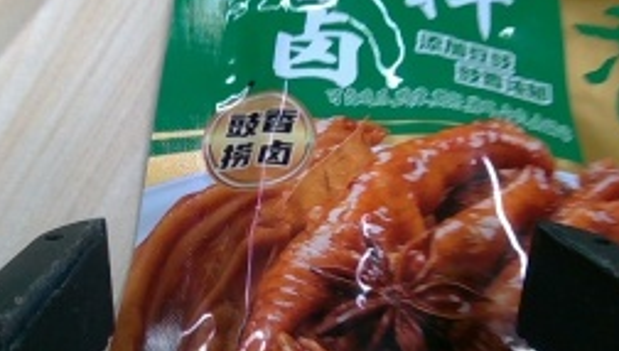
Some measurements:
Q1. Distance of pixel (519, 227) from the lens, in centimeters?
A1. 10.1 cm

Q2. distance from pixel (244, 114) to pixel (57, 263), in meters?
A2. 0.064 m

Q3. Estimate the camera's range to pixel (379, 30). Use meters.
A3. 0.141 m

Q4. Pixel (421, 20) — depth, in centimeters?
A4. 14.5 cm

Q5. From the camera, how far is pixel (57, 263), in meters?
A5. 0.072 m

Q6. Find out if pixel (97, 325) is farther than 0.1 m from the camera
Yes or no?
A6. No

